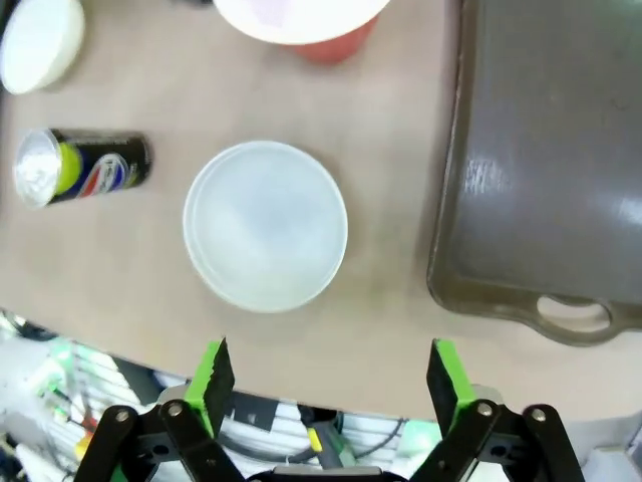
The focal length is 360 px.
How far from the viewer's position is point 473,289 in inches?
10.52

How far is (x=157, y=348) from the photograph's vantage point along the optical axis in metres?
0.329

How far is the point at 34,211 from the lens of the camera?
313mm

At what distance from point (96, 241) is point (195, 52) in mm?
200

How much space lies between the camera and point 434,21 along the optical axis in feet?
0.751

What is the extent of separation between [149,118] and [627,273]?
44.6cm

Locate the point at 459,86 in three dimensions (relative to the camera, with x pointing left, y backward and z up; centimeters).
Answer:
(-8.9, -21.6, 10.8)

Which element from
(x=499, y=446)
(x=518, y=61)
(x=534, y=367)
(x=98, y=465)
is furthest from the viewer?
(x=534, y=367)

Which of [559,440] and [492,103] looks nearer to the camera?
[559,440]

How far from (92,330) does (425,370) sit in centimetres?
34.6

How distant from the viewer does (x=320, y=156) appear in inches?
10.44

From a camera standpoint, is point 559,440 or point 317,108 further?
point 317,108

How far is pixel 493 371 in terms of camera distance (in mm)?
292

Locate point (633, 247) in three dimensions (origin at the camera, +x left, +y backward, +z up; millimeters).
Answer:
(-276, -243, 1)

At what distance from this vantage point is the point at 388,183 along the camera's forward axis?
0.264 m

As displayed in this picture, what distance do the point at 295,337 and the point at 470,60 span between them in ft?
0.860

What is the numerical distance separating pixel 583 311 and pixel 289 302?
0.254 meters

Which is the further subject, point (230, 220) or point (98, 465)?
point (230, 220)

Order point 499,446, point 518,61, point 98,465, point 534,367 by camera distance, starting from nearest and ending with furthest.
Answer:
point 98,465, point 499,446, point 518,61, point 534,367

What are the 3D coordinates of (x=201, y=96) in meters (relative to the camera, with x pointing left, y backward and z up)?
(0.100, -0.264, 0.122)

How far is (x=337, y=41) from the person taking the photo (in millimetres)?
183

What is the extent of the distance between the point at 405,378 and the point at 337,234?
5.68 inches

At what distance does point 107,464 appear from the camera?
6.6cm
